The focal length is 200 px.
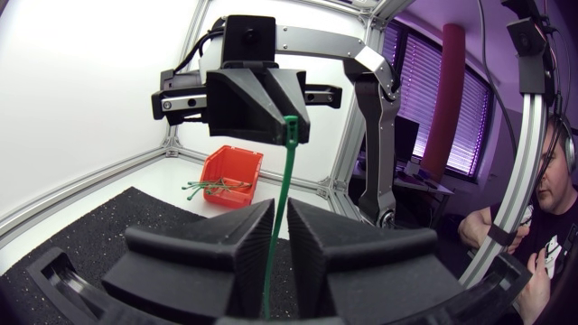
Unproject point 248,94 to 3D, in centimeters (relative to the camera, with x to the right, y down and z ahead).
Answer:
(-1.6, -2.7, 10.2)

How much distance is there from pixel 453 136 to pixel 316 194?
2079 mm

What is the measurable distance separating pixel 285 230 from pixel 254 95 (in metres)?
0.458

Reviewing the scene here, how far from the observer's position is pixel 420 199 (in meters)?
1.553

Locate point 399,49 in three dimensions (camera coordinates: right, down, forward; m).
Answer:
(1.552, -1.281, 2.120)

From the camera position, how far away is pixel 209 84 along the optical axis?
0.424ft

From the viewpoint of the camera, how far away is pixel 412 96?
7.507 ft

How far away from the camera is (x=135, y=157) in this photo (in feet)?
1.905

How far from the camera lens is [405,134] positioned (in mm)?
1696

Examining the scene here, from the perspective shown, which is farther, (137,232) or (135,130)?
(135,130)

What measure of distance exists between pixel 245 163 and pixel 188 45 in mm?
543

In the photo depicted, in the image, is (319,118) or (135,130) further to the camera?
(319,118)

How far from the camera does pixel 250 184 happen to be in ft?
2.257

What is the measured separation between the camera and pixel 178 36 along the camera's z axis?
652mm

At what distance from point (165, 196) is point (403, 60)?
279.0cm

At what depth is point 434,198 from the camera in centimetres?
150.0

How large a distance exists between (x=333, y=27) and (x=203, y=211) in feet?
2.610

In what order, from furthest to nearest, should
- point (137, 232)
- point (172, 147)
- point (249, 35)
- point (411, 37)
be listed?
point (411, 37) → point (172, 147) → point (249, 35) → point (137, 232)

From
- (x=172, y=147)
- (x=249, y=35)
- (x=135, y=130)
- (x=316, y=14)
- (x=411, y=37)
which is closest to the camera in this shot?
(x=249, y=35)

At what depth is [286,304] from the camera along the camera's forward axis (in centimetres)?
25.8

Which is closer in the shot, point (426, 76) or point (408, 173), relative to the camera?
point (408, 173)

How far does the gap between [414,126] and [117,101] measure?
214.8 centimetres

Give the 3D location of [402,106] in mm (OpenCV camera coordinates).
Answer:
(1610, -548, 2330)
